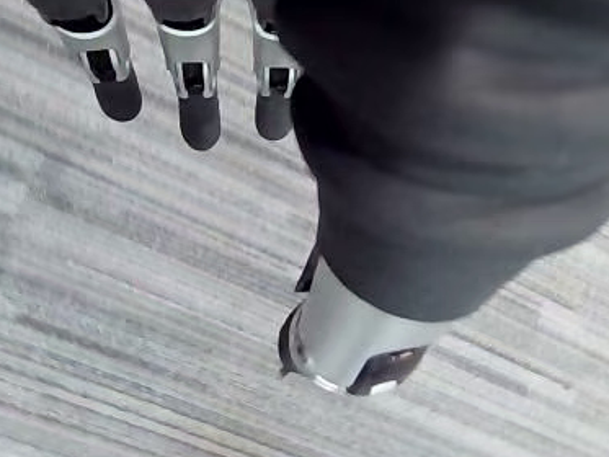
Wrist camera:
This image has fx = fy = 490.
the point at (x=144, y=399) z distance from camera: 51.4 cm.
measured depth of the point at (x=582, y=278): 73.0 cm.
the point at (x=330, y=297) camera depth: 11.4 cm.
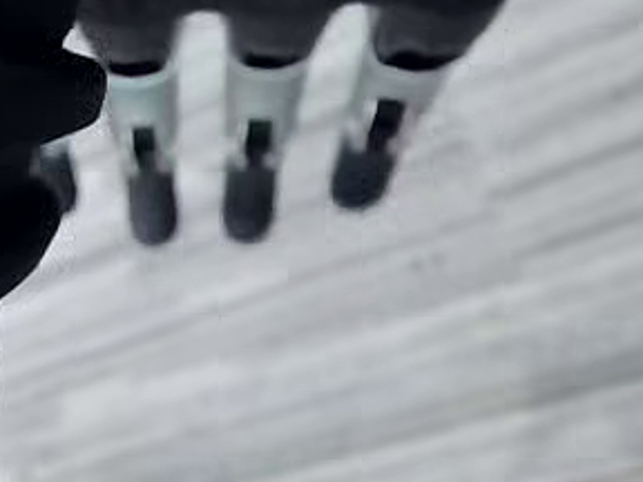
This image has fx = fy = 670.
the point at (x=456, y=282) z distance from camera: 55.1 cm.
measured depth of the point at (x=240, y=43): 11.7 cm.
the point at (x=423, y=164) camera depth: 58.1 cm.
